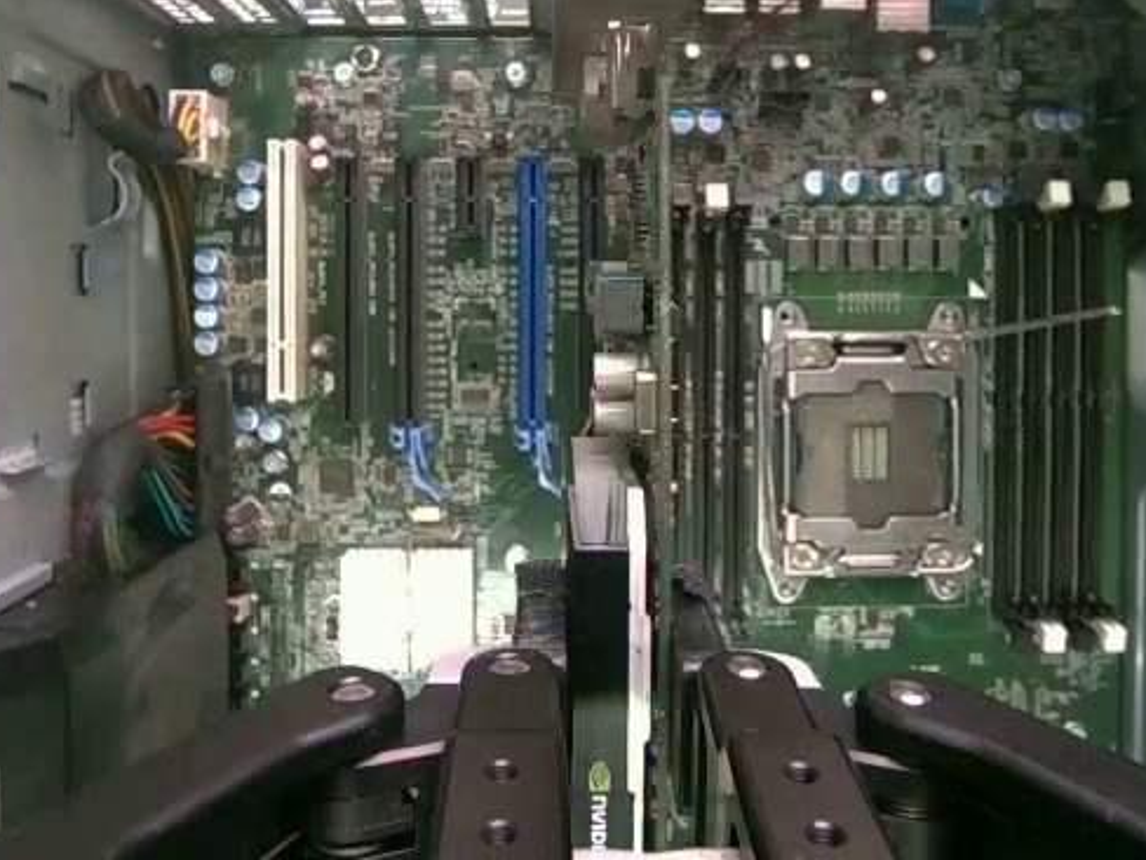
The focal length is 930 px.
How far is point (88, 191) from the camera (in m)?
0.261
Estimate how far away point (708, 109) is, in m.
0.316
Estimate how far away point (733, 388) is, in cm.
31.3
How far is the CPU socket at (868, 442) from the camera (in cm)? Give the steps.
Physical size ≈ 8.4 cm
Edge pixels: (868, 332), (868, 576)
Size in the image = 576 - 332 = 244 px
Distance from the camera = focal length × physical size / size in the image = 930 × 8.4 / 244 = 32.0 cm
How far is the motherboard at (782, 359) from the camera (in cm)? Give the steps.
Physical size ≈ 30.6 cm
Edge pixels: (230, 366), (1120, 355)
Size in the image = √((1120 - 230)² + (366 - 355)²) = 890 px
Distance from the camera = focal length × physical size / size in the image = 930 × 30.6 / 890 = 32.0 cm
